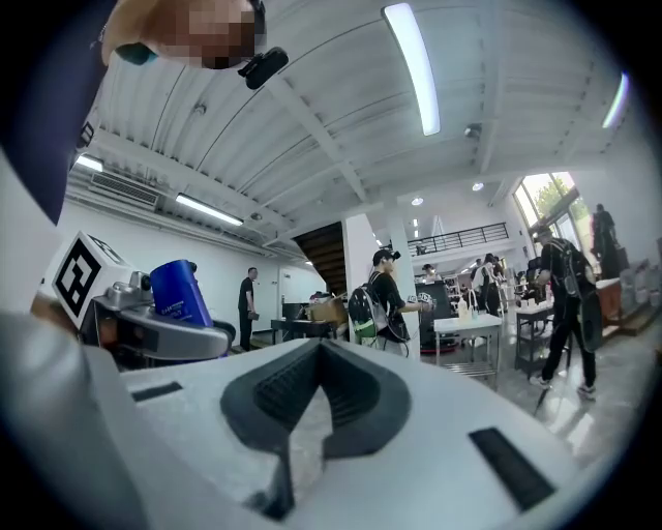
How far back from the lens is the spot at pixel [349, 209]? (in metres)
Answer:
2.52 meters
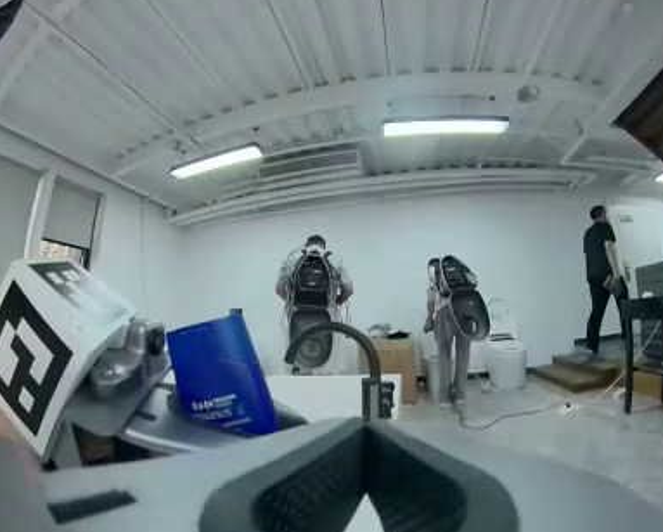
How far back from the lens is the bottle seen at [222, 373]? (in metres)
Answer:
0.15 meters
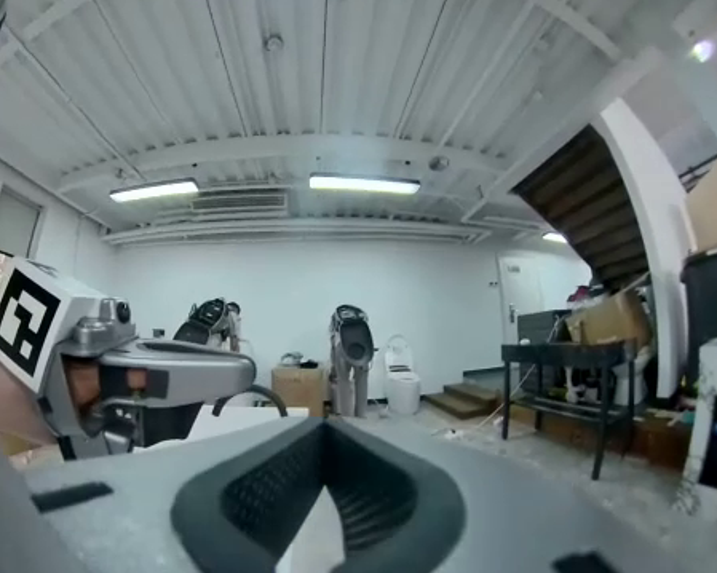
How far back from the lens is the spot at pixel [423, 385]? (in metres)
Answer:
3.38 meters
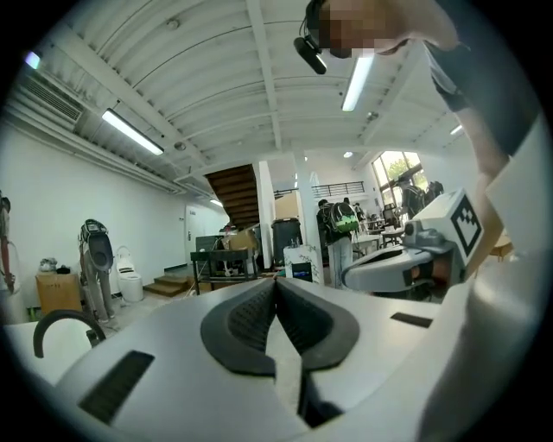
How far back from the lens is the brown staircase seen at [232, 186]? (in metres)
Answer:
3.37 meters
